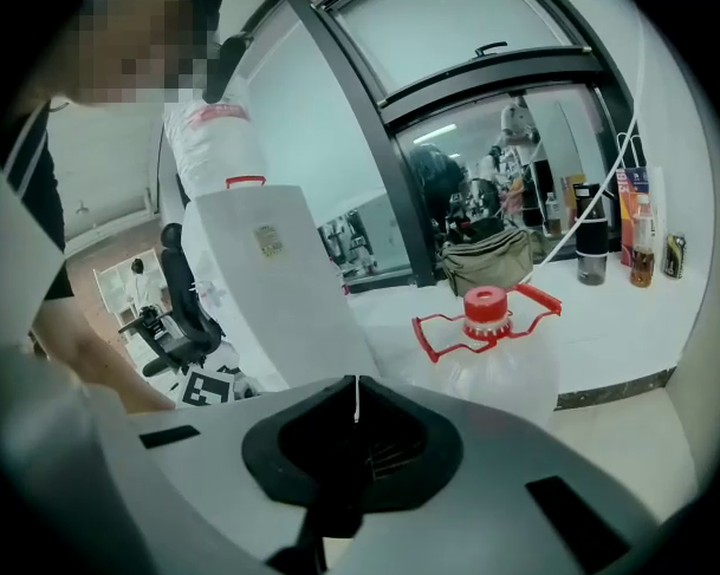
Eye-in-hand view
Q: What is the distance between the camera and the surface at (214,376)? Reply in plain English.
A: Around 17.8cm.
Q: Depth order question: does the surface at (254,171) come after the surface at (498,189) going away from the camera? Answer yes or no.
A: No.
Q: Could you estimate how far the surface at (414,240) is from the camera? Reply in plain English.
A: Estimated at 62.0cm.
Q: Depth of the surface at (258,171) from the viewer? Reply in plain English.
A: About 38.3cm.
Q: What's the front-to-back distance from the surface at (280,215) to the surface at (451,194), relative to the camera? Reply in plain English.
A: That's about 29.5cm.
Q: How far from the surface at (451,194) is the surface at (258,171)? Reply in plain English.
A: That's roughly 72.9cm.
